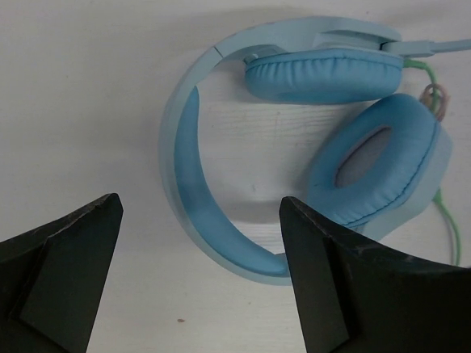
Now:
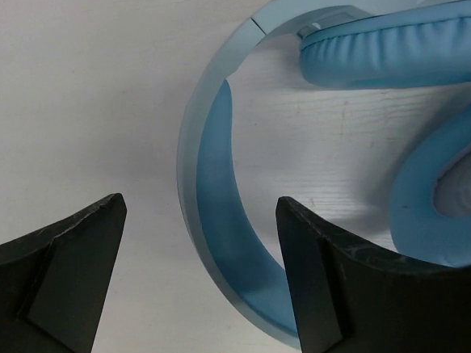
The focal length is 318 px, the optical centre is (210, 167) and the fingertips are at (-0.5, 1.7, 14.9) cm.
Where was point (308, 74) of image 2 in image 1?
[250, 88]
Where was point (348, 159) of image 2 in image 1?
[279, 155]
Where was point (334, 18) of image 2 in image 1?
[266, 51]
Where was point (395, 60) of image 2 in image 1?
[301, 81]
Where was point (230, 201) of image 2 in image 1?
[199, 183]
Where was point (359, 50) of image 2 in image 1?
[280, 73]
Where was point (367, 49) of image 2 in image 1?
[285, 73]
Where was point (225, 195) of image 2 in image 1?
[196, 178]
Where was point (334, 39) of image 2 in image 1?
[266, 65]
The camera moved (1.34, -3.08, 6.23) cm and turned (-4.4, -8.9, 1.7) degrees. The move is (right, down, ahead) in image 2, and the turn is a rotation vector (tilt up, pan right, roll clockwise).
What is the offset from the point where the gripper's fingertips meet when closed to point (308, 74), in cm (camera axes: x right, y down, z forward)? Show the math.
Same point in image 1: (250, 88)
Lens distortion: small
Without the rotation = (250, 88) rotated by (4.4, 8.9, -1.7) degrees = (300, 56)
Disparity in y = 56 − 74 = -18 px
Pixels from centre = 56 − 167 = -111 px
Depth = (focal length × move down − pixels from centre × move ahead) ÷ disparity = (318 × (-3.08) − (-111) × 6.23) ÷ (-18) = (-979.44 − (-691.53)) ÷ (-18) = -287.91 ÷ (-18) = 16.0 cm
Right of the camera = (x − centre x) × depth ÷ focal length = (308 − 210) × 16.0 ÷ 318 = 4.9 cm
Down from the camera = (y − centre y) × depth ÷ focal length = (74 − 167) × 16.0 ÷ 318 = -4.7 cm
From the fingertips = (right, down, depth) − fingertips = (4.9, -4.7, 16.0) − (-0.5, 1.7, 14.9) = (5.4, -6.4, 1.1) cm
Between the fingers? no
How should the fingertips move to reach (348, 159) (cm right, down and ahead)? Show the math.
Same point in image 1: (279, 155)
Lens distortion: small
Without the rotation = (279, 155) rotated by (4.4, 8.9, -1.7) degrees = (333, 126)
Disparity in y = 126 − 159 = -33 px
Pixels from centre = 126 − 167 = -41 px
Depth = (focal length × move down − pixels from centre × move ahead) ÷ disparity = (318 × (-3.08) − (-41) × 6.23) ÷ (-33) = (-979.44 − (-255.43)) ÷ (-33) = -724.01 ÷ (-33) = 21.9 cm
Right of the camera = (x − centre x) × depth ÷ focal length = (348 − 210) × 21.9 ÷ 318 = 9.5 cm
Down from the camera = (y − centre y) × depth ÷ focal length = (159 − 167) × 21.9 ÷ 318 = -0.6 cm
From the fingertips = (right, down, depth) − fingertips = (9.5, -0.6, 21.9) − (-0.5, 1.7, 14.9) = (10.0, -2.3, 7.0) cm
Between the fingers? no
